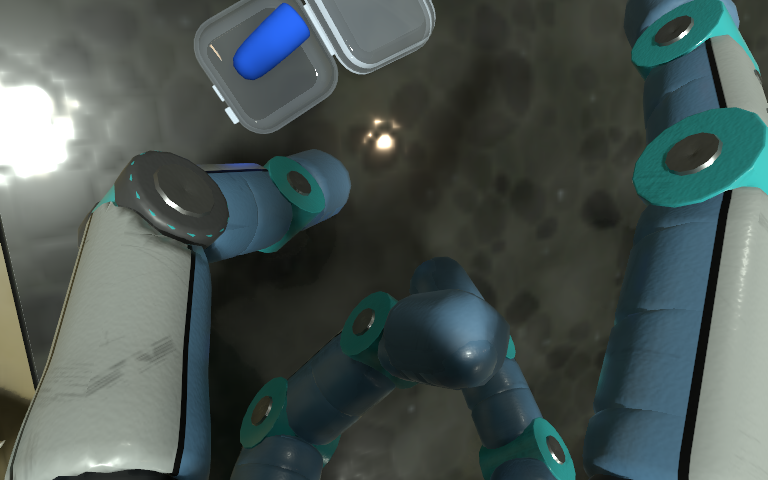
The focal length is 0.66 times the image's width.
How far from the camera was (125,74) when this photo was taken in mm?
145

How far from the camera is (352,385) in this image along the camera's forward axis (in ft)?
0.30

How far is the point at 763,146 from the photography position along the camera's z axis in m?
0.05

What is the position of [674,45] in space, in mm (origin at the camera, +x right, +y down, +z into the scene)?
(43, -29, 76)

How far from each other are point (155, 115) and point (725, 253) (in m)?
0.15

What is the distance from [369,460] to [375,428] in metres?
0.01

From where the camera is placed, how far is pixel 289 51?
152 mm

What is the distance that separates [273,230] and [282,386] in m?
0.03

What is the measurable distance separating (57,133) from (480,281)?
0.15 m

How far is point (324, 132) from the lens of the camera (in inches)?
6.73

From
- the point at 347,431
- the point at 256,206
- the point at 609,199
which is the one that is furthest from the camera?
the point at 609,199

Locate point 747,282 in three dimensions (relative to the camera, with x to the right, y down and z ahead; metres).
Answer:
(0.034, 0.004, 0.049)

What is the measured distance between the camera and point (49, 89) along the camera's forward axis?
0.14 metres

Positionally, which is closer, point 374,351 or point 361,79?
point 374,351

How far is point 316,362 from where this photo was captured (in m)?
0.10

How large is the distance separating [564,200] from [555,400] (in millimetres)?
94

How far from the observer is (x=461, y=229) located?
7.87 inches

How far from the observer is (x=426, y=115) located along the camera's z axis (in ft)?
0.60

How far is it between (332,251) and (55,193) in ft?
0.28

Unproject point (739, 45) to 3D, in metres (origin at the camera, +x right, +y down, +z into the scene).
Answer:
(0.049, -0.027, 0.071)

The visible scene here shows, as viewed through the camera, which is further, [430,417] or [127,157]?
[430,417]

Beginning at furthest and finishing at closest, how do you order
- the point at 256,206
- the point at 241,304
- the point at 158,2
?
1. the point at 241,304
2. the point at 158,2
3. the point at 256,206

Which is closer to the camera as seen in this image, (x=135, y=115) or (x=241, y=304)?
(x=135, y=115)
